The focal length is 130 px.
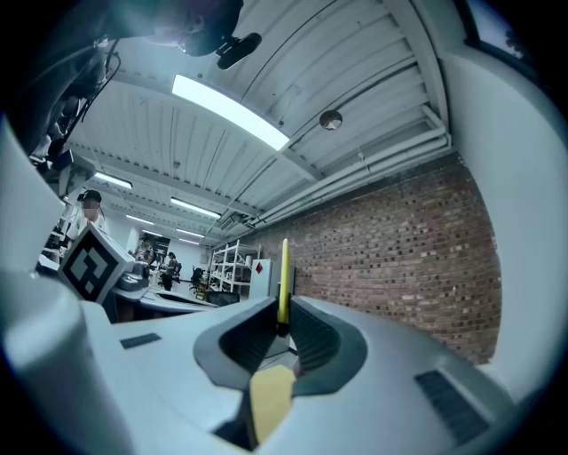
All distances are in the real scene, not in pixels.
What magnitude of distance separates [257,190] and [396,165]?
226.5 centimetres

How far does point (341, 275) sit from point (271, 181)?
1855mm

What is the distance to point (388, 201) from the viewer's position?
1.346 meters

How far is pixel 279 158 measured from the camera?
1.549m

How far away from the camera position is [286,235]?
265.4cm

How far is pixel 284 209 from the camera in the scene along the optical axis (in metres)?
2.427

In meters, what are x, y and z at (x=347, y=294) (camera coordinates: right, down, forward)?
(0.740, 0.783, 1.444)

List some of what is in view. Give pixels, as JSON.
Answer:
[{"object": "knife", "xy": [283, 276]}]

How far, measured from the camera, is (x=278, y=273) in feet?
6.225

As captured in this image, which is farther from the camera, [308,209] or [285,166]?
[308,209]

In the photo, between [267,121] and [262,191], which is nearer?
[267,121]

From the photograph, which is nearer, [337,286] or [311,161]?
[337,286]

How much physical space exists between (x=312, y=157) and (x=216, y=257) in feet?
14.657

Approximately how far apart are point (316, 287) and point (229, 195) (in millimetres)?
2451

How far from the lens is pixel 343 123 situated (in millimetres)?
1173

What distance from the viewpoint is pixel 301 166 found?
5.531 feet

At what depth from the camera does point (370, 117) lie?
103.9 centimetres

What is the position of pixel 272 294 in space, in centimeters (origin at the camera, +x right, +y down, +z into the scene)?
(-19.4, 89.8, 174.2)
